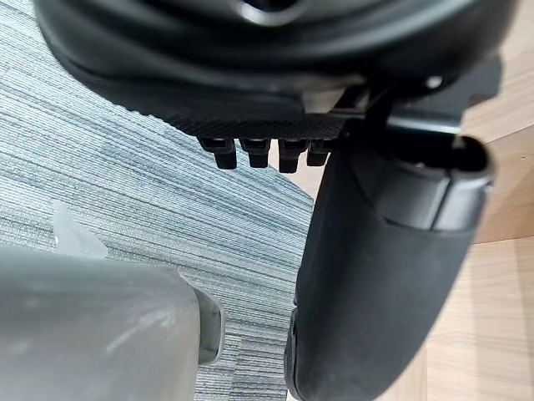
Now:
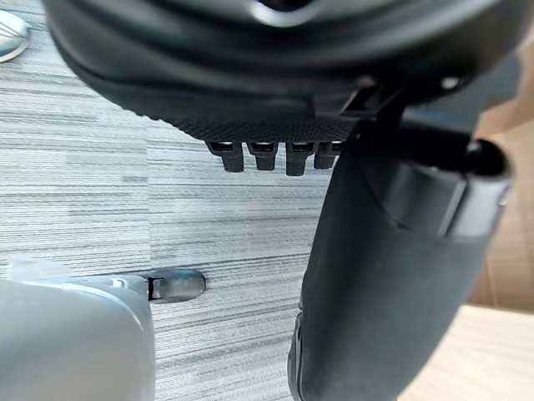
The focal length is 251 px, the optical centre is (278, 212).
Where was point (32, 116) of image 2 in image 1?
out of view
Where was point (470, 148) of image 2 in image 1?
on the gripper
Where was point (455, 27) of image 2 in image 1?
on the gripper
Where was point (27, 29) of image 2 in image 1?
out of view
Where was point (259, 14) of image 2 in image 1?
moved
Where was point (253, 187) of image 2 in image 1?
[139, 196]
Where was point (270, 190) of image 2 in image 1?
[166, 211]
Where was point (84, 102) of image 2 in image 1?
out of view
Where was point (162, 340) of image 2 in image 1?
out of view
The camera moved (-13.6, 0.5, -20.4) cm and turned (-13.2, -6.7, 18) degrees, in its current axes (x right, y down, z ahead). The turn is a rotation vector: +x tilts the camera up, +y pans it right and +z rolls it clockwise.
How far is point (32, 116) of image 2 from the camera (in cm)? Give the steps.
In image 1: out of view, so can't triangulate
Depth by eye ≈ 52.2 cm
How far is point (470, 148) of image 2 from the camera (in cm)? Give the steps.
In image 1: it moves with the camera, so can't triangulate
Depth by eye ≈ 4.8 cm
